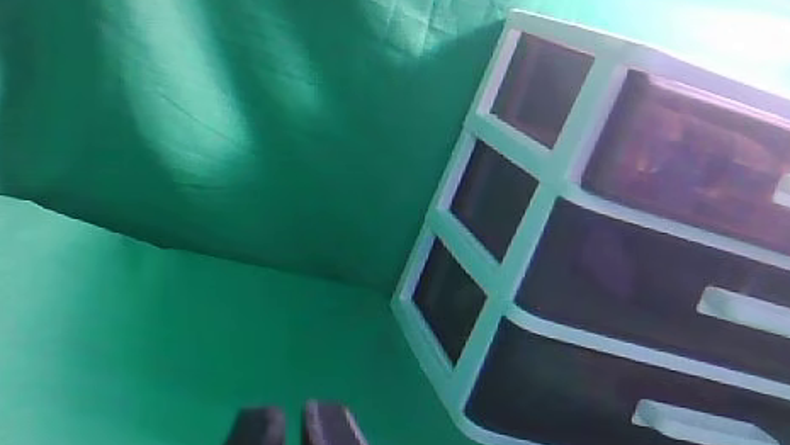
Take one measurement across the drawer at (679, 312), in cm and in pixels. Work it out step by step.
Real size ≈ 7.8 cm
Edges: (668, 349), (701, 246)
Size in pixels = √((701 - 668)² + (349 - 246)²) = 108 px
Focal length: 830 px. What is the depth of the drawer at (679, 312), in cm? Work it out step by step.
Depth = focal length × real size / size in pixels = 830 × 7.8 / 108 = 59.9 cm
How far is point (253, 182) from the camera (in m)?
0.756
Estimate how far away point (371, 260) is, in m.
0.802
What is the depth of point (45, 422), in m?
0.463
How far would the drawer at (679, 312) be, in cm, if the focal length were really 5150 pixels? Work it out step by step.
Depth = focal length × real size / size in pixels = 5150 × 7.8 / 108 = 371.9 cm
